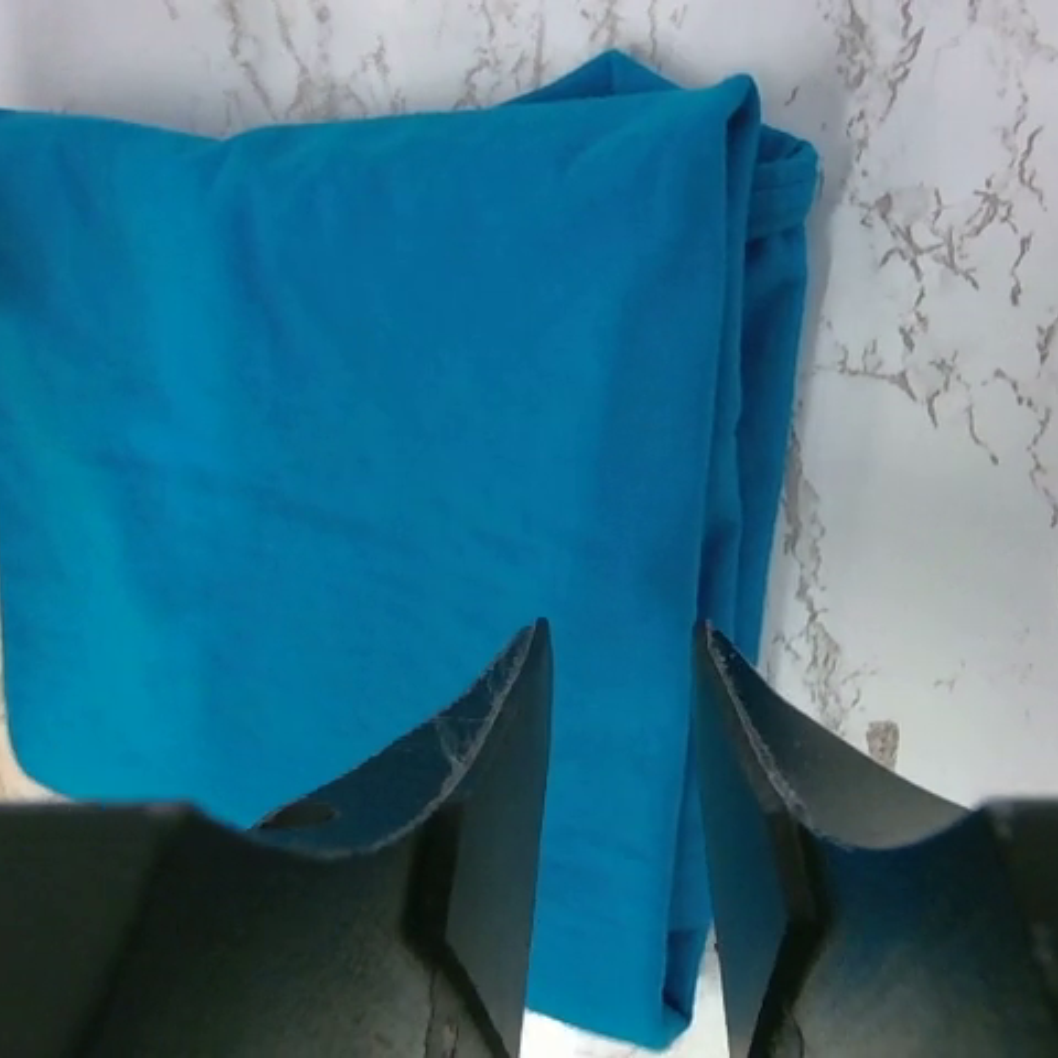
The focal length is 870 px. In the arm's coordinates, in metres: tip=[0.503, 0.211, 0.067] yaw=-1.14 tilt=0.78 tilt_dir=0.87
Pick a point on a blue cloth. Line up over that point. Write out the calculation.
Blue cloth: at (342, 397)
Spot straight below the gripper: (673, 612)
Gap right in the image: about -0.079 m
Gap up in the image: about 0.042 m
Image right, in the arm's axes = (cos(yaw), sin(yaw)) = (cos(-1.14), sin(-1.14)) = (0.418, -0.909)
Image up, in the arm's axes = (-sin(yaw), cos(yaw)) = (0.909, 0.418)
Move = gap right * image right + gap up * image up = -0.079 * (0.418, -0.909) + 0.042 * (0.909, 0.418) = (0.005, 0.089) m
New position = tip + move = (0.503, 0.211) + (0.005, 0.089) = (0.508, 0.300) m
Length of the move = sqrt(0.005^2 + 0.089^2) = 0.089 m
Already lined up (within 0.02 m)? 0.089 >= 0.02, so no
